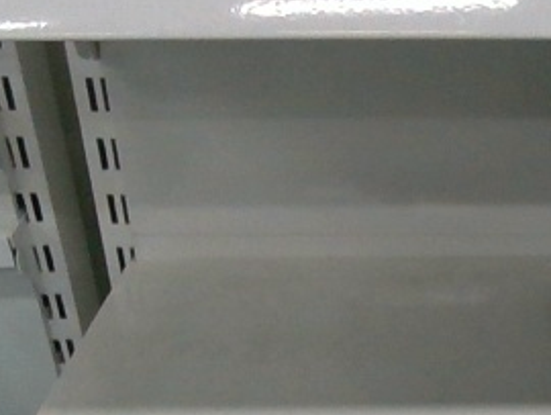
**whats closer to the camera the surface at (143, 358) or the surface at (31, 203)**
It's the surface at (143, 358).

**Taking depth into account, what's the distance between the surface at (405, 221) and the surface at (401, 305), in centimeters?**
About 8.5 cm apart.

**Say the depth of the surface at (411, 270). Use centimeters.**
The depth is 65.7 cm.

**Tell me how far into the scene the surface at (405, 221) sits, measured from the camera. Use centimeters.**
Roughly 67.0 cm from the viewpoint.

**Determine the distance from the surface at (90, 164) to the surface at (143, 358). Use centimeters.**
Roughly 17.9 cm.

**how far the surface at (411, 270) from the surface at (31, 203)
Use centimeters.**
Around 31.3 cm.

